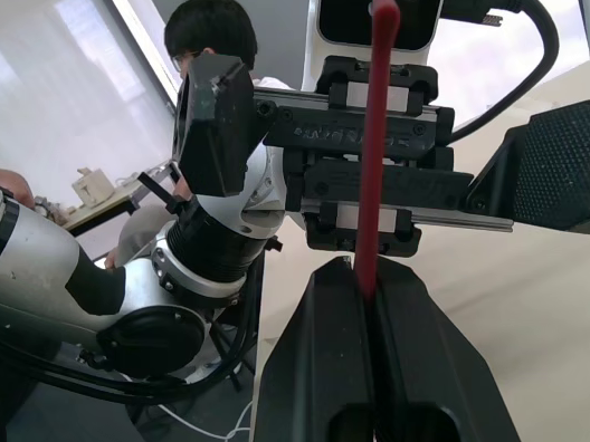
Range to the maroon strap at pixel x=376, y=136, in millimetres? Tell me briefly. Somewhere near 73 mm.
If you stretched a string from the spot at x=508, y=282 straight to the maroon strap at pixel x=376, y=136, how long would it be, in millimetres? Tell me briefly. roughly 271 mm
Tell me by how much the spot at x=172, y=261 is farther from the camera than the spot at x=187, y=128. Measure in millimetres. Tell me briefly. Around 183 mm deeper.
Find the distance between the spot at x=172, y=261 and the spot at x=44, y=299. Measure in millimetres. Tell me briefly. Around 73 mm, point to point.
